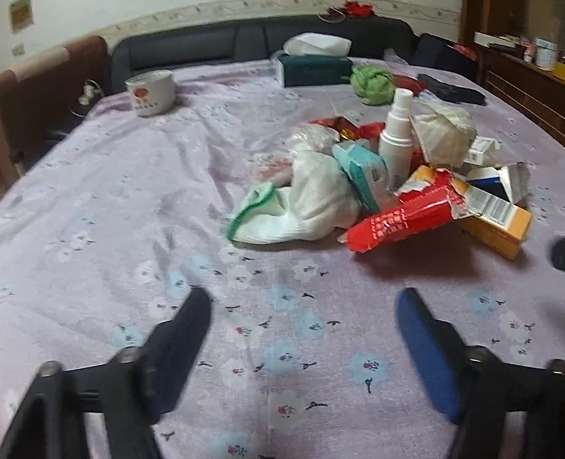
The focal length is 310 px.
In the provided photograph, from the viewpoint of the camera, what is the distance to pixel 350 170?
21.0cm

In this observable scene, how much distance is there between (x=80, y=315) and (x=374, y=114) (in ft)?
1.47

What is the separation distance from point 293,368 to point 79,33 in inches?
95.29

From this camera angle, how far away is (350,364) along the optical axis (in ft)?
0.50

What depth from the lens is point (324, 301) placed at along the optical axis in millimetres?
187

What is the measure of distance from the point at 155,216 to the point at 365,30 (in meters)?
1.58

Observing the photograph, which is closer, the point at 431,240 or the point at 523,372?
the point at 523,372

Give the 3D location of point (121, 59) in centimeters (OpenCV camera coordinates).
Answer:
(-98.1, -98.3, 143.0)

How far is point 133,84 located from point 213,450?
51.0cm

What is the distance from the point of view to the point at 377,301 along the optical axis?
0.18 m

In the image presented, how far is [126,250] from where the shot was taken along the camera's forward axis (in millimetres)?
224

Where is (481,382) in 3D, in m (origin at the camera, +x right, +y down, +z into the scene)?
(0.049, 0.040, 0.059)

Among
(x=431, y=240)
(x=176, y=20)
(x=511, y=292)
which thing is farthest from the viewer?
(x=176, y=20)

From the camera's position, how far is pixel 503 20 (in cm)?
91.1

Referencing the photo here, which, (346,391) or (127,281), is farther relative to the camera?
(127,281)

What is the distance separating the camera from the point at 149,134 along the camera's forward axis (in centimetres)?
39.7

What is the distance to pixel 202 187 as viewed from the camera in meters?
0.28
